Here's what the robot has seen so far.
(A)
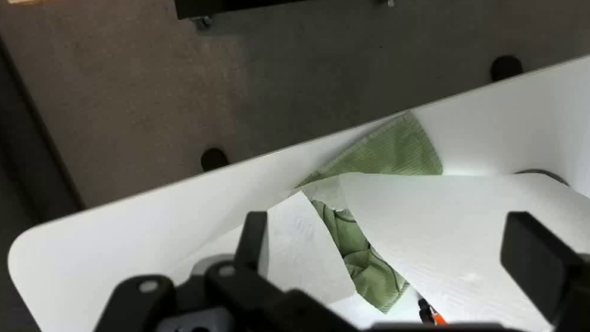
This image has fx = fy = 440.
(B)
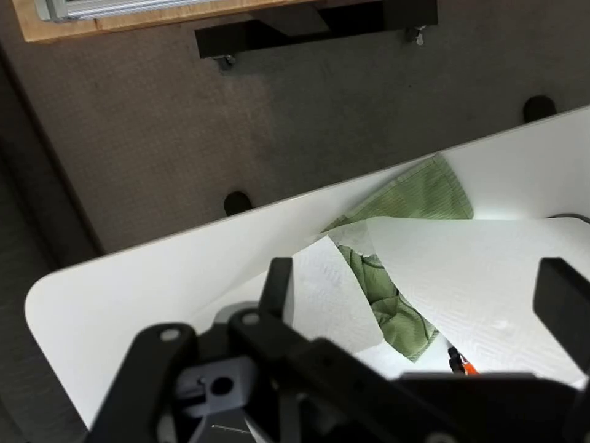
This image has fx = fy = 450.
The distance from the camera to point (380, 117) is 1361mm.
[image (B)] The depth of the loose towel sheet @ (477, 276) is 465mm.
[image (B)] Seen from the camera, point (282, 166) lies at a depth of 1456mm.
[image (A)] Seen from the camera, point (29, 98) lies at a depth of 1511mm.
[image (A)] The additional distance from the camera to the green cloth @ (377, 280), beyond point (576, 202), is 146mm.
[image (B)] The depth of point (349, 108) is 1368mm.
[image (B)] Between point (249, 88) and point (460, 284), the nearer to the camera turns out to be point (460, 284).
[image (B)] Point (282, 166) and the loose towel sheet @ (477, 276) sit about 1045mm from each other.
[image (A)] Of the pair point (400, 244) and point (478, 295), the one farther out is point (400, 244).
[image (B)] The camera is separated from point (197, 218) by 1558mm.
